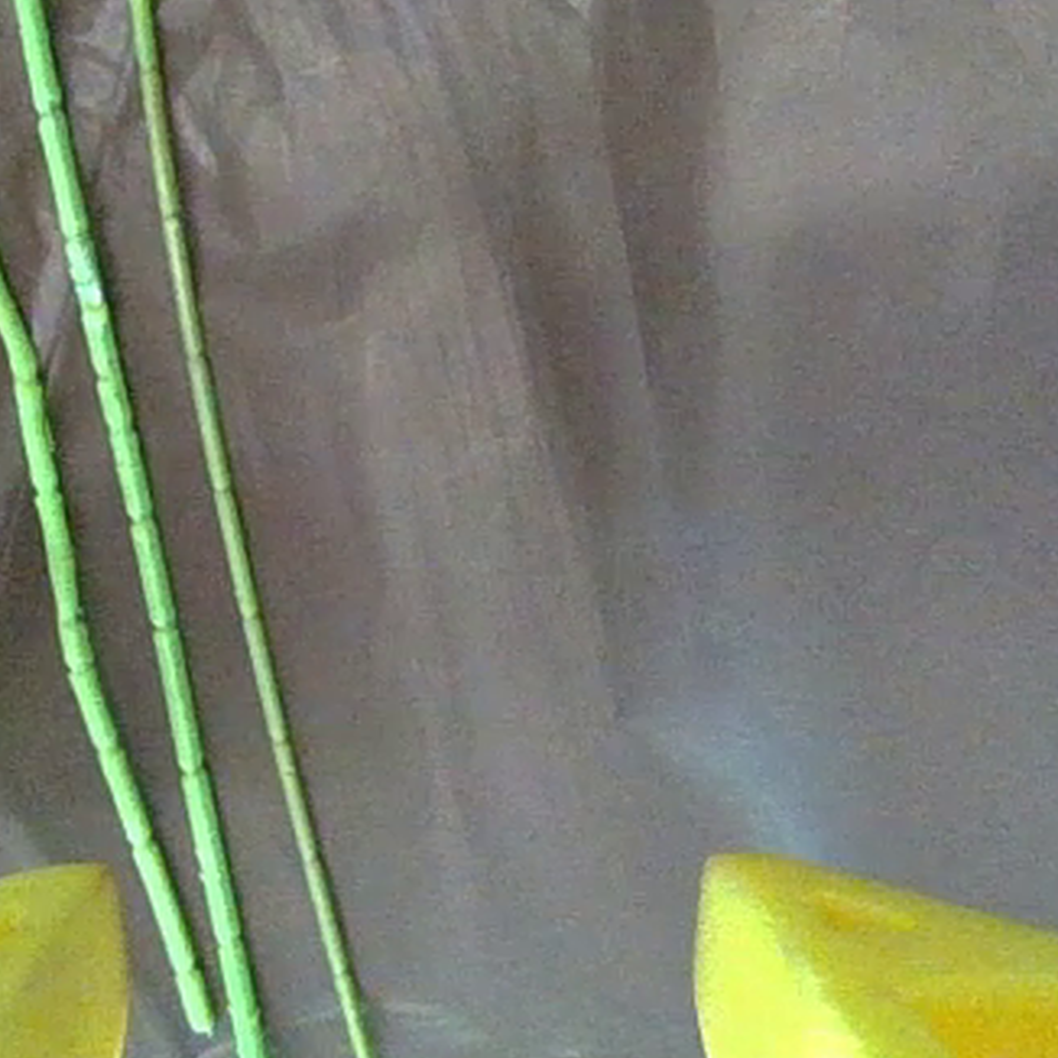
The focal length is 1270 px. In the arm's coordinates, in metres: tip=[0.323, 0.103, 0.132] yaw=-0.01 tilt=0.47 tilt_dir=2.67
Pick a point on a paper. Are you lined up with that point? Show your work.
Paper: pixel (809, 309)
Where the gripper would land: (717, 498)
Gap right in the image ≈ 0.012 m
Gap up in the image ≈ 0.030 m
Image right, in the arm's axes = (cos(yaw), sin(yaw)) = (cos(-0.01), sin(-0.01)) = (1.000, -0.010)
Image up, in the arm's axes = (-sin(yaw), cos(yaw)) = (0.010, 1.000)
Move = gap right × image right + gap up × image up = 0.012 × (1.000, -0.010) + 0.030 × (0.010, 1.000) = (0.012, 0.030) m
Goal = tip + move = (0.323, 0.103) + (0.012, 0.030) = (0.335, 0.133) m
Distance to move = √(0.012² + 0.030²) = 0.032 m
Lined up (within 0.02 m)? 0.032 ≥ 0.02, so no
